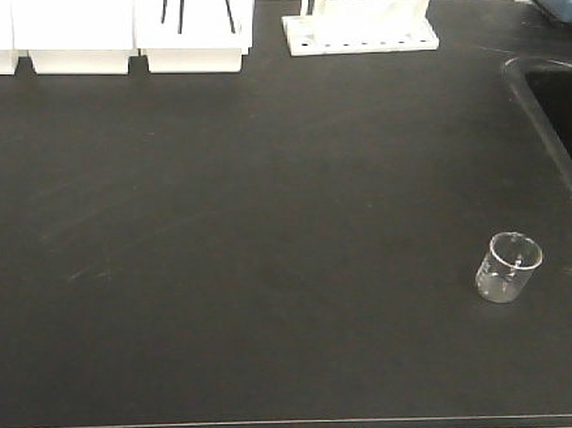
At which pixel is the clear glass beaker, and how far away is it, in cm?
(502, 275), 66.1 cm
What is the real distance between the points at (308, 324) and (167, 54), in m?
0.460
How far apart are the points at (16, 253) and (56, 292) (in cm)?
7.6
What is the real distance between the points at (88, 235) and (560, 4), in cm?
79.7
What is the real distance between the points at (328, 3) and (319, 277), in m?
0.465
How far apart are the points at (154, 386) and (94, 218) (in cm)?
23.3
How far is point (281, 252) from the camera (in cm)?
69.5
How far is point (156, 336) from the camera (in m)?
0.625
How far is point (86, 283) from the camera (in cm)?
66.4
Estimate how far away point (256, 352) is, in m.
0.612
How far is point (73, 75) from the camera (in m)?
0.902
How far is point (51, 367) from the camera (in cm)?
60.3
